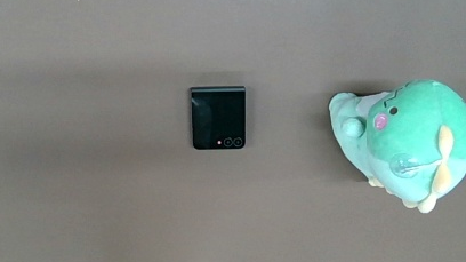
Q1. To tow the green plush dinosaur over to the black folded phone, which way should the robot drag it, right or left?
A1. Left

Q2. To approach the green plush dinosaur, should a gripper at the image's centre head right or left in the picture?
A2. Right

